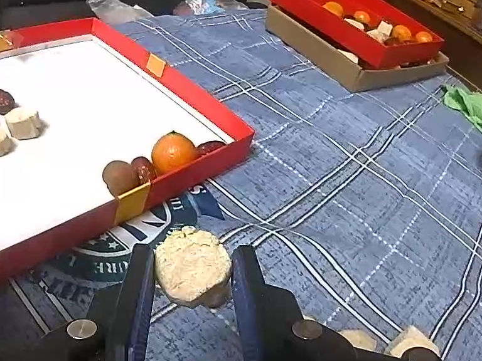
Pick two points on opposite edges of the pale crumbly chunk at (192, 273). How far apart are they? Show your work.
True size ≈ 2.5 cm
Endpoints: (191, 307), (194, 227)
Size in pixels = √((194 − 191)² + (307 − 227)²) = 80 px
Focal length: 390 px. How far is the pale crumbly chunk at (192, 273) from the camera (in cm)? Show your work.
Distance from the camera = focal length × true size ÷ size in pixels = 390 × 2.5 ÷ 80 = 12.2 cm
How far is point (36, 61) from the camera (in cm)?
38.7
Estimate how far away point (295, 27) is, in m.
0.531
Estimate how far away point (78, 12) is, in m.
1.131
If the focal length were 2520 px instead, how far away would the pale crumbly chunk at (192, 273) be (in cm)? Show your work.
Distance from the camera = focal length × true size ÷ size in pixels = 2520 × 2.5 ÷ 80 = 78.8 cm
